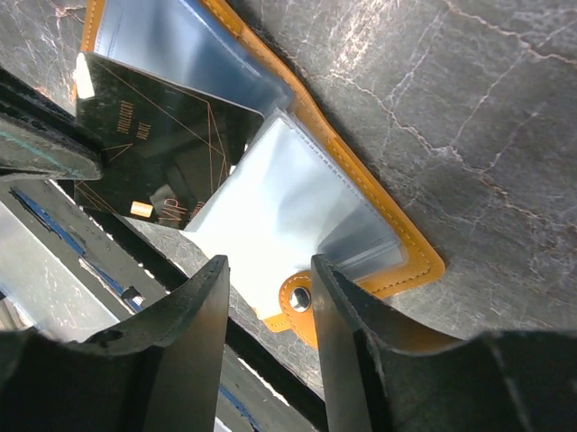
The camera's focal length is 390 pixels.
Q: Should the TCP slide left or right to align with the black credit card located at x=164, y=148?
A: Left, no doubt.
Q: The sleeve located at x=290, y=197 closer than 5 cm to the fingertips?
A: yes
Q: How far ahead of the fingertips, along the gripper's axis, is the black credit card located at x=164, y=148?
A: About 2.4 cm along the axis.
